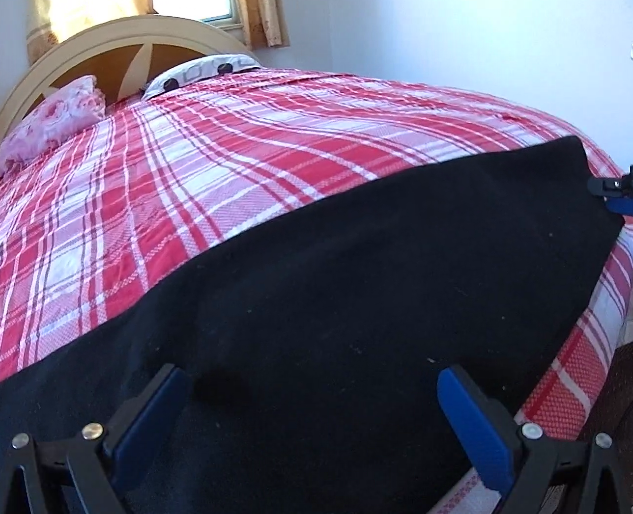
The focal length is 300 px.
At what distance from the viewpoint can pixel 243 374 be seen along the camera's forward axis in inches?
4.35

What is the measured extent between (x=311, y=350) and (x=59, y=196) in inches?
17.73

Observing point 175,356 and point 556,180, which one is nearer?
point 175,356

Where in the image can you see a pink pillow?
(55, 118)

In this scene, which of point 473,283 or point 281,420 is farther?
point 473,283

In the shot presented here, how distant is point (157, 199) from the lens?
25.7 centimetres

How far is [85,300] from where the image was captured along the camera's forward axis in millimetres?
170

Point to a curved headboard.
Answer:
[74, 44]

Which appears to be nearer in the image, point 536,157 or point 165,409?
point 165,409

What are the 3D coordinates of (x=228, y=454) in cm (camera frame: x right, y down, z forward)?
(-3.2, 7.1, 8.9)

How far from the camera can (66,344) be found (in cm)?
12.7

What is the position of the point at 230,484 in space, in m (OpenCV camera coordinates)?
(-0.031, 0.080, 0.081)

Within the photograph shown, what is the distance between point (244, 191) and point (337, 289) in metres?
0.118

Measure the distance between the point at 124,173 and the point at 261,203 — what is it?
0.937 ft

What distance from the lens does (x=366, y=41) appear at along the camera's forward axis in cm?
163.1

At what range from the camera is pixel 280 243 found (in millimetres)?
152

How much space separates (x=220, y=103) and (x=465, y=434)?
727 millimetres

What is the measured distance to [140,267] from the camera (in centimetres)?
18.5

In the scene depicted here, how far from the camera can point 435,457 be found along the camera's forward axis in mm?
86
